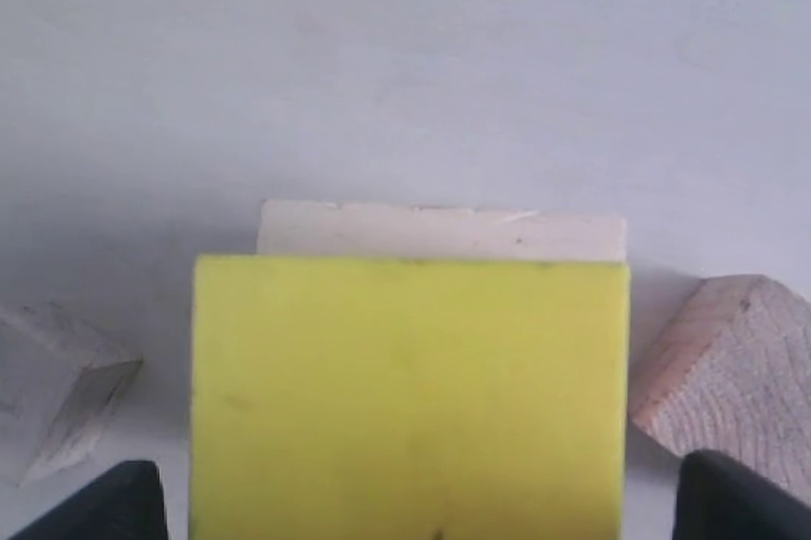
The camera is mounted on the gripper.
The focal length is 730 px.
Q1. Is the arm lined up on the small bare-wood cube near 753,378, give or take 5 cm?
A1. No.

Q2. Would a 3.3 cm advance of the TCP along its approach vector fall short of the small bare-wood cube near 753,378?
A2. Yes.

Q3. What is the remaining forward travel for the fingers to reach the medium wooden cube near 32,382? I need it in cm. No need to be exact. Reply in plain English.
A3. About 9 cm along the axis.

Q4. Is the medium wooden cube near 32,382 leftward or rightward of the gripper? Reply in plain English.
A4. It's left for the medium wooden cube near 32,382.

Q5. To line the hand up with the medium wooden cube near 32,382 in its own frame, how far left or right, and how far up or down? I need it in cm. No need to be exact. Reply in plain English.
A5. It's 11 cm to the left and 2 cm down in the gripper's frame.

